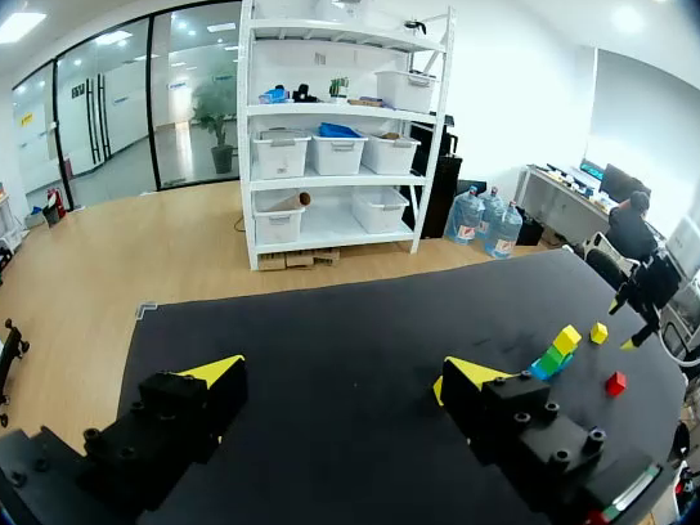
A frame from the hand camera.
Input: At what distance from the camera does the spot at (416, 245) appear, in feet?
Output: 6.3
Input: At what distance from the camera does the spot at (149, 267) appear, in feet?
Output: 5.0
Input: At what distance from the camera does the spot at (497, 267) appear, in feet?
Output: 1.9
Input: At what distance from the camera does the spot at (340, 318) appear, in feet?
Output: 1.3
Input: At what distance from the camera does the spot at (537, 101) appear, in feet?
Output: 6.4
